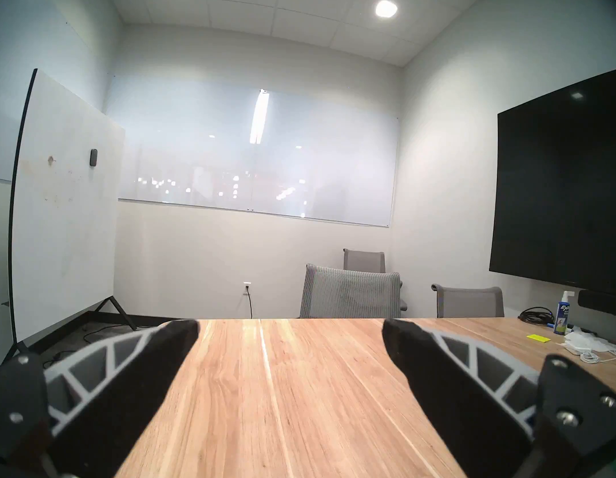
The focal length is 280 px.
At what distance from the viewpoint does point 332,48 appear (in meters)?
2.847

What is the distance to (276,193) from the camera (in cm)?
277.3

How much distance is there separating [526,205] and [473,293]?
556mm

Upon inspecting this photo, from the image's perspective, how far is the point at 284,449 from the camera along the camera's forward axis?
36.1cm

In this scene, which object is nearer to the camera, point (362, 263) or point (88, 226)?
point (88, 226)

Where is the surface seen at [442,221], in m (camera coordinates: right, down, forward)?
(1.105, -0.148, 2.270)

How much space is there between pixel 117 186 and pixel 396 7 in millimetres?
2857

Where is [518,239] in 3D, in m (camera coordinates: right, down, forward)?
(1.124, -0.004, 1.403)

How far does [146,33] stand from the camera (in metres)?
2.442

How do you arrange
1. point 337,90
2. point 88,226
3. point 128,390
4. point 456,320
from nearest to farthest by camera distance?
point 128,390 → point 456,320 → point 88,226 → point 337,90

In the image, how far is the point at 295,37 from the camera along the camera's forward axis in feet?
8.850

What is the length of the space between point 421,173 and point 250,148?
5.389 feet

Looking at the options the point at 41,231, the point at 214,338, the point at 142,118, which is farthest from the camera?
the point at 142,118

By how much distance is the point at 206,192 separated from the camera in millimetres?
2628

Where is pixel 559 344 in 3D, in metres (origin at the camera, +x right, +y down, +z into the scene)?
(0.937, 0.379, 0.877)

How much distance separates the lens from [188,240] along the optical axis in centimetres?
260.7

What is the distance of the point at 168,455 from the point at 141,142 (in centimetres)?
286.1

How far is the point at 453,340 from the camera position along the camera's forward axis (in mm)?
81

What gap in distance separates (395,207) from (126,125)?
2838 millimetres

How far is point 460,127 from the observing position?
2.129 meters

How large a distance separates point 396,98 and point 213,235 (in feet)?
8.050

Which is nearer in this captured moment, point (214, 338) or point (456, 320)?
point (214, 338)

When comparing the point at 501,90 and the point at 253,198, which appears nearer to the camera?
the point at 501,90
